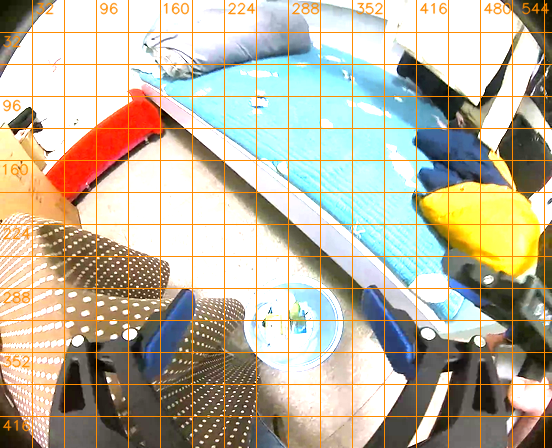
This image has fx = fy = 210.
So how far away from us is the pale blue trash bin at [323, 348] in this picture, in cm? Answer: Roughly 50.8 centimeters.
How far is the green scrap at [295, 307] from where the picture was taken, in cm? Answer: Close to 71.5 centimeters.
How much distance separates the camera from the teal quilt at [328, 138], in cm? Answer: The depth is 55.0 centimeters.
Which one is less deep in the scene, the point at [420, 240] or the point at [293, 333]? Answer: That would be the point at [420, 240].
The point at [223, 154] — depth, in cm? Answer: About 66.9 centimeters from the camera.
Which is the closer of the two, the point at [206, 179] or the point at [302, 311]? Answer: Should be the point at [302, 311].
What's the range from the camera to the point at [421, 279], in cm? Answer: Somewhere near 36.8 centimeters.
